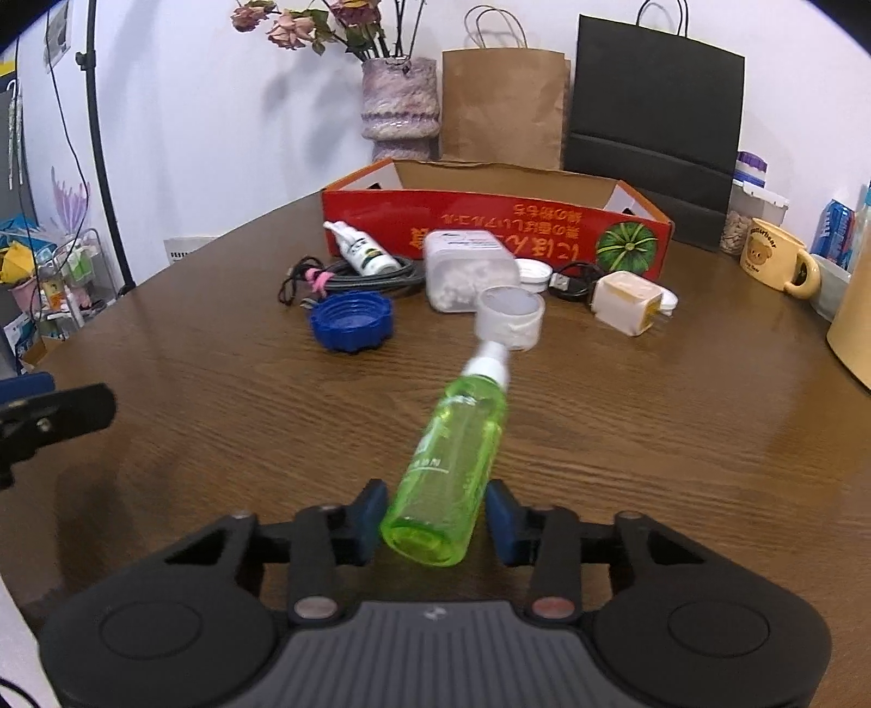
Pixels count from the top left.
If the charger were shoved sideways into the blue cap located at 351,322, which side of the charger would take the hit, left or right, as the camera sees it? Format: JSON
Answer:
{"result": "left"}
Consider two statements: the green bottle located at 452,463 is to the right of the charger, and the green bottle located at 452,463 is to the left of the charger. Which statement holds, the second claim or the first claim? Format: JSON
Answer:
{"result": "the second claim"}
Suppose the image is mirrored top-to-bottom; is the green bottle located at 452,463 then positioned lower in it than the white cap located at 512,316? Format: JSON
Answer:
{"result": "no"}
